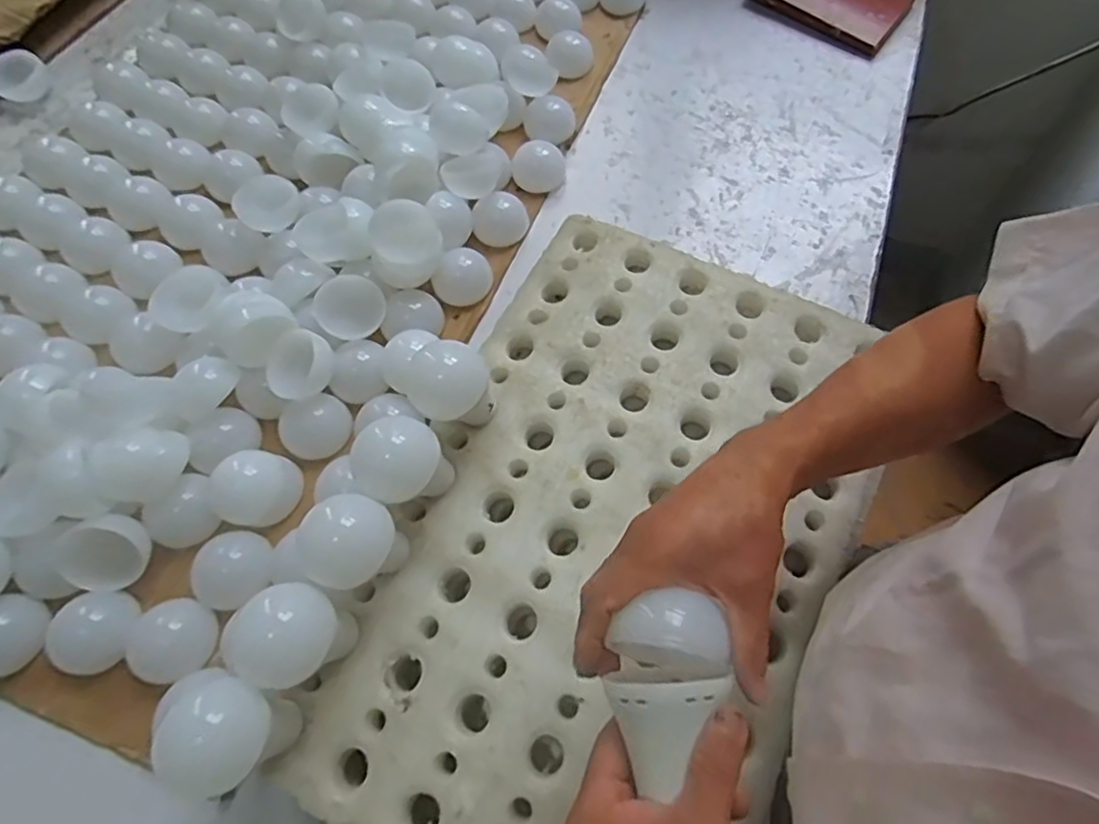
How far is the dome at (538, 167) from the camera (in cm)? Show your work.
Endpoints: (538, 139), (538, 195)
Physical span: about 6.8 cm
Span in pixels = 195 - 139 = 56 px
Focal length: about 660 px
Distance from the camera = focal length * physical span / span in pixels = 660 * 6.8 / 56 = 80.1 cm
